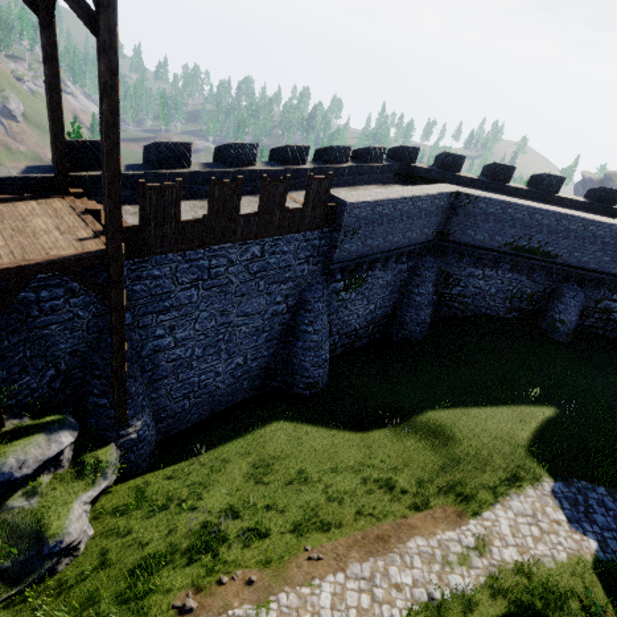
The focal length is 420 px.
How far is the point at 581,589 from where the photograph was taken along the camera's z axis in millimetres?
12030

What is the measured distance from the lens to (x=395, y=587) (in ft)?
36.3

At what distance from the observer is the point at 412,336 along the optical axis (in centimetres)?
2398

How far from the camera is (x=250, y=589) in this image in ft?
34.4

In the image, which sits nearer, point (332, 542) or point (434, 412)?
point (332, 542)

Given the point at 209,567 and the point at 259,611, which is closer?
the point at 259,611

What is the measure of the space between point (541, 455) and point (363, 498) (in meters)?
7.18

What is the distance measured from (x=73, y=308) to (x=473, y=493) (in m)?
13.8

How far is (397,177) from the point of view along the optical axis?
24.5m

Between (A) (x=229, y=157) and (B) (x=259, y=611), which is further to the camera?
(A) (x=229, y=157)

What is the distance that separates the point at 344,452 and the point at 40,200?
13.3 metres

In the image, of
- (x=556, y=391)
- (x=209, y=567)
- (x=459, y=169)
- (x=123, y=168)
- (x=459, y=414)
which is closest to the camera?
(x=209, y=567)

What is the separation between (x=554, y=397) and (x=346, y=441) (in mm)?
10175

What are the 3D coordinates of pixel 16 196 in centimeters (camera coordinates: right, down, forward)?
(-808, -312, 1140)

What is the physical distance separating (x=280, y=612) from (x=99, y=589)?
443 centimetres

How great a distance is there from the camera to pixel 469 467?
51.6 ft

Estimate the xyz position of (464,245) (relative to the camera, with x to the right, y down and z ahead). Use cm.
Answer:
(828, -342, 2266)

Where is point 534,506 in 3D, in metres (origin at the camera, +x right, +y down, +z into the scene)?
(7.34, 6.43, 14.17)

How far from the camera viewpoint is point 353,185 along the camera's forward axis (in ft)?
72.1

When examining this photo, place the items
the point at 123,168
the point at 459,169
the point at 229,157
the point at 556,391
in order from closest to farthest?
the point at 123,168, the point at 229,157, the point at 556,391, the point at 459,169

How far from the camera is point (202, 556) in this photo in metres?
11.1

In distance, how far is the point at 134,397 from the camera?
1324cm

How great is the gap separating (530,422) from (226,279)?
1375cm
